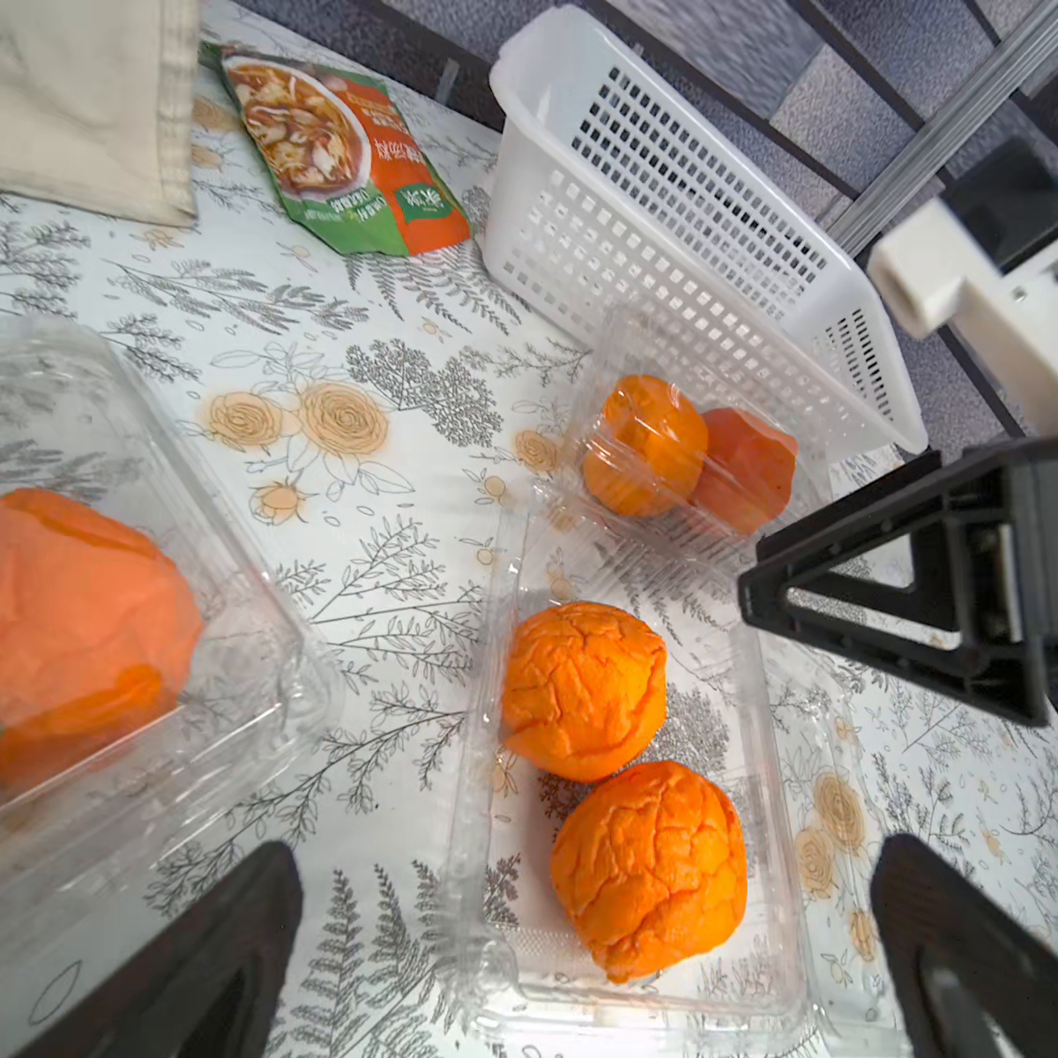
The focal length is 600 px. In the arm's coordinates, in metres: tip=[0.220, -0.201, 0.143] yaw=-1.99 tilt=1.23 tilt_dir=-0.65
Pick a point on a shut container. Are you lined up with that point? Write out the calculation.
Shut container: at (27, 569)
Going straight down, the gripper lands at: (348, 952)
Error right in the picture ~ -0.104 m
Error up in the picture ~ 0.058 m
Picture right, in the arm's axes = (cos(yaw), sin(yaw)) = (cos(-1.99), sin(-1.99)) = (-0.407, -0.913)
Picture up, in the arm's axes = (-sin(yaw), cos(yaw)) = (0.913, -0.407)
Move = error right * picture right + error up * picture up = -0.104 * (-0.407, -0.913) + 0.058 * (0.913, -0.407) = (0.095, 0.071) m
Target = tip + move = (0.220, -0.201) + (0.095, 0.071) = (0.315, -0.130) m
Distance to move = sqrt(0.095**2 + 0.071**2) = 0.119 m
Lined up (within 0.02 m)? 0.119 >= 0.02, so no
